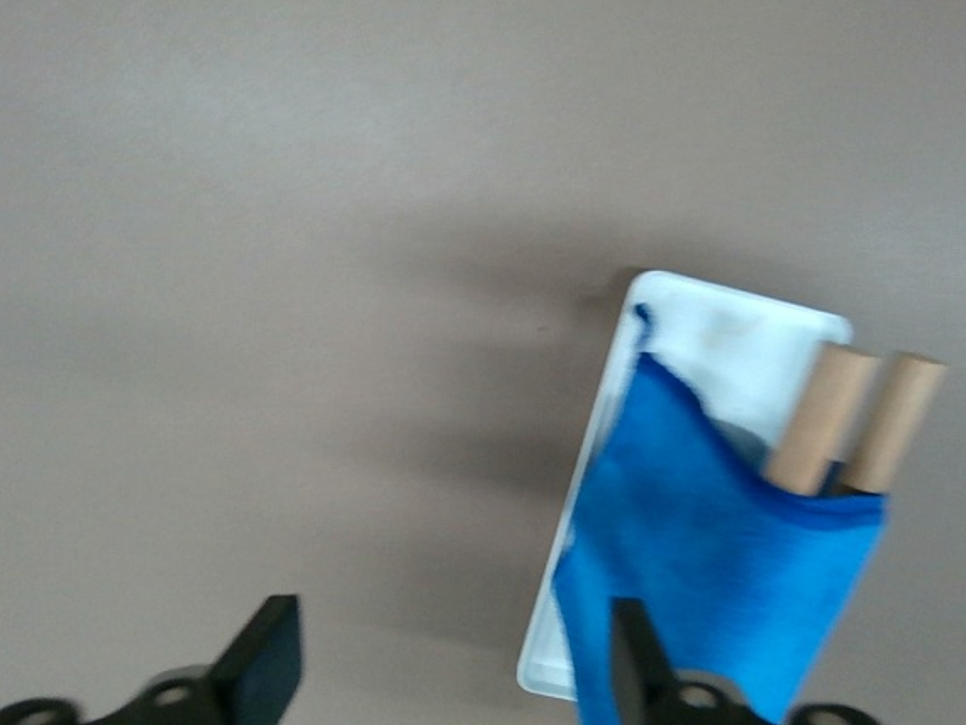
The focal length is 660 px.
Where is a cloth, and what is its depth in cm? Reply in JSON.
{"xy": [744, 566], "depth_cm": 20.9}
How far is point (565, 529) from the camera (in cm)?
34.2
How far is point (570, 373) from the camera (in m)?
0.327
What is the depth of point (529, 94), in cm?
29.4
